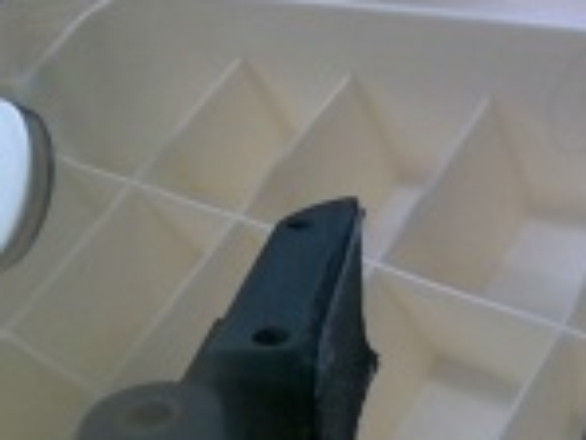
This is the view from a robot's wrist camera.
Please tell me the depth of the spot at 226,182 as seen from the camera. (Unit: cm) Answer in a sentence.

The spot at 226,182 sits 32.3 centimetres from the camera.

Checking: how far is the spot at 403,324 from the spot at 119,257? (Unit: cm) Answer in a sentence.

Between the spot at 403,324 and the spot at 119,257, the distance is 11.0 centimetres.

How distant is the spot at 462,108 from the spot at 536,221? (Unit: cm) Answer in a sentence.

The estimated distance from the spot at 462,108 to the spot at 536,221 is 4.4 centimetres.

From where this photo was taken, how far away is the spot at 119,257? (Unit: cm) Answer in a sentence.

The distance from the camera to the spot at 119,257 is 30.3 centimetres.

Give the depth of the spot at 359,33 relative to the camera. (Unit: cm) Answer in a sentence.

Measured from the camera, the spot at 359,33 is 26.5 centimetres away.

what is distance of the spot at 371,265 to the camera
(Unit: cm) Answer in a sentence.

The distance from the camera to the spot at 371,265 comes out to 22.5 centimetres.

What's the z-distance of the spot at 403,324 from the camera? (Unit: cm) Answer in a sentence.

The camera depth at the spot at 403,324 is 23.7 centimetres.

